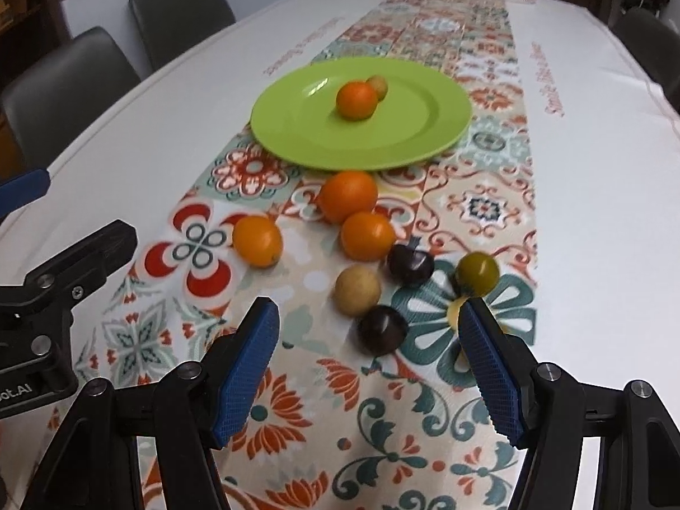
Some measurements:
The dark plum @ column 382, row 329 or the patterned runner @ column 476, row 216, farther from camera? That's the patterned runner.
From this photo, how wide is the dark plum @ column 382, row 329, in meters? Somewhere near 0.028 meters.
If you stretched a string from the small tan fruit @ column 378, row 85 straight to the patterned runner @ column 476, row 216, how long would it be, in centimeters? Straight line: 17.5 centimeters.
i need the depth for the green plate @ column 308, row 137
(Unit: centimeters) 31.0 centimeters or so.
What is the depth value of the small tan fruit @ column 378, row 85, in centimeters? Roughly 33.9 centimeters from the viewpoint.
